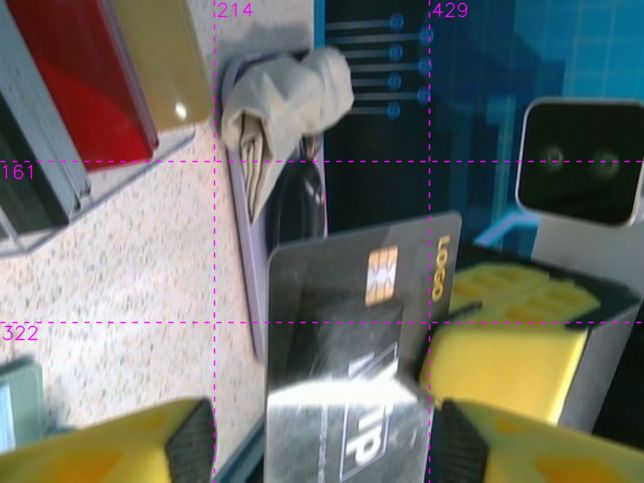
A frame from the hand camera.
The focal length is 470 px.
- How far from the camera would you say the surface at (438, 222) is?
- 0.103 meters
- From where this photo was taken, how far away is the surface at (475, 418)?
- 0.078 meters
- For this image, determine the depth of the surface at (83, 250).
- 0.255 meters
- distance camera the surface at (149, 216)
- 0.307 meters
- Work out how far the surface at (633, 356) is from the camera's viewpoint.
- 0.154 meters
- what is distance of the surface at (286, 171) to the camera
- 0.485 meters
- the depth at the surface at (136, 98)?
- 0.189 meters
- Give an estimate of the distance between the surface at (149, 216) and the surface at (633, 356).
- 0.269 meters
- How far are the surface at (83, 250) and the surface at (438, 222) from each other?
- 0.217 meters
